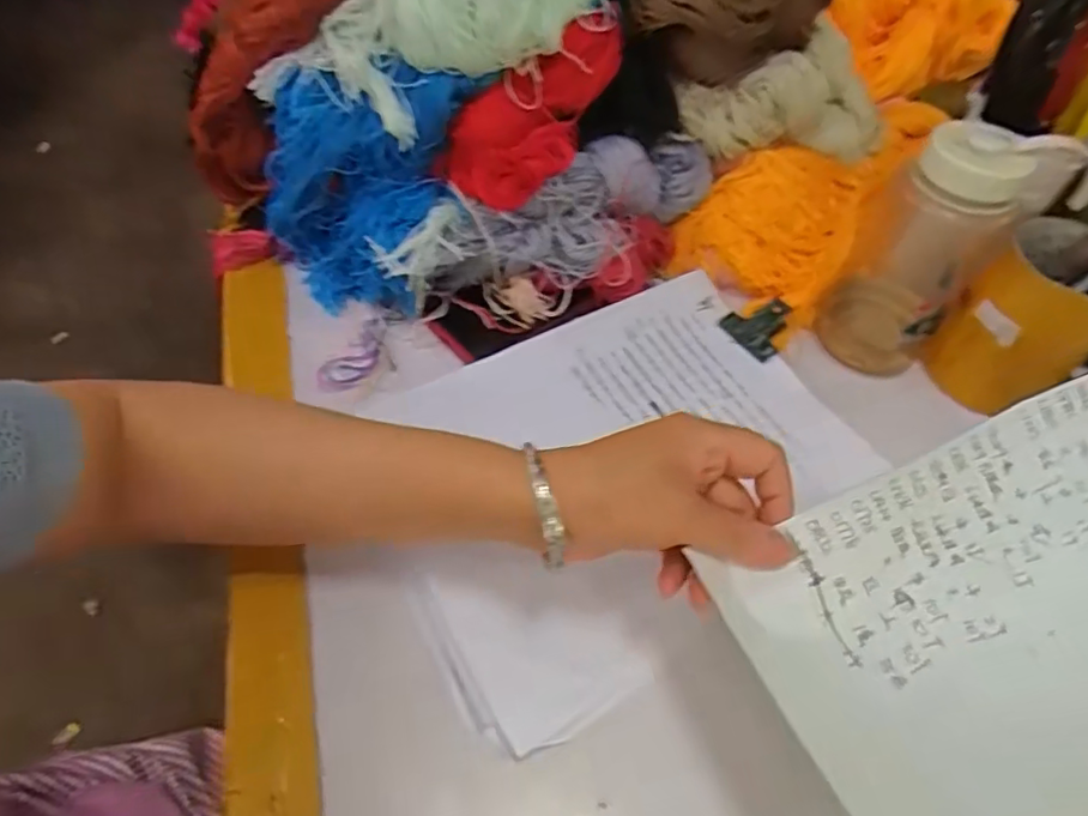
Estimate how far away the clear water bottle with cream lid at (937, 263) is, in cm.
48.9
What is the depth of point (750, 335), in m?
0.53
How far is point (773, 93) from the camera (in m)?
0.54
